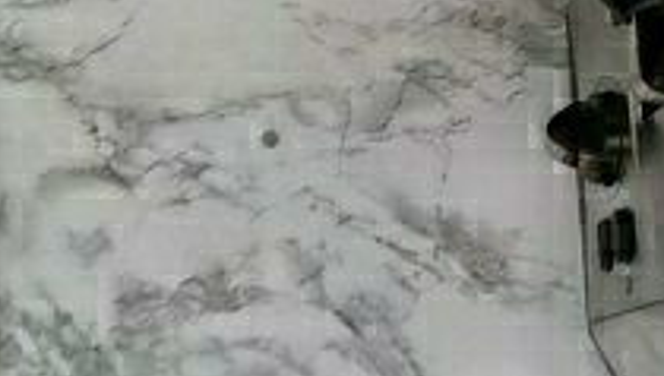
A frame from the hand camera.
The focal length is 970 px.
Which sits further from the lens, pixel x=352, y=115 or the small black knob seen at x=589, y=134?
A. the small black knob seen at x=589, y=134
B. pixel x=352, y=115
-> B. pixel x=352, y=115
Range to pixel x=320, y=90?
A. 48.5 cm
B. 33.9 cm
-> B. 33.9 cm
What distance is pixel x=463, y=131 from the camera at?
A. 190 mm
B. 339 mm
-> B. 339 mm
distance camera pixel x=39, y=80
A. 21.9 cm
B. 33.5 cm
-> B. 33.5 cm
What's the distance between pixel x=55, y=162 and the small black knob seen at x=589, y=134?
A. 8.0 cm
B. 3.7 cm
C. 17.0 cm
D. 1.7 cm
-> C. 17.0 cm
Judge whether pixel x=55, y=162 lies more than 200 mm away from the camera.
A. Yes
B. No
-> A. Yes
